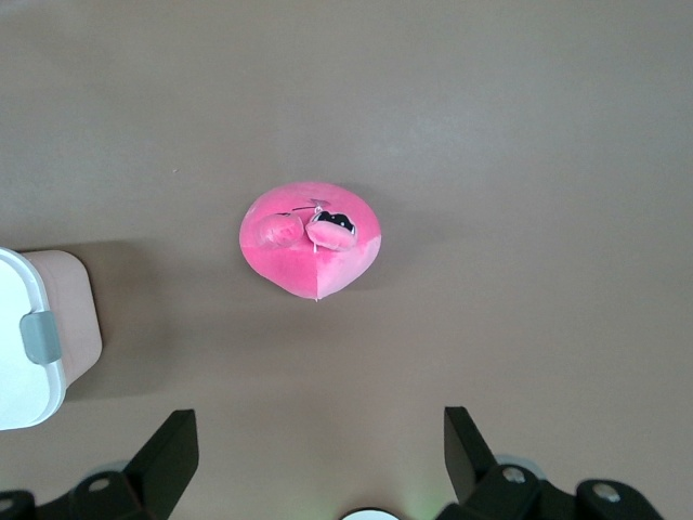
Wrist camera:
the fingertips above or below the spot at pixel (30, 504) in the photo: above
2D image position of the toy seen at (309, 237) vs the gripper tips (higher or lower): higher
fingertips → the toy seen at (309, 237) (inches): 13
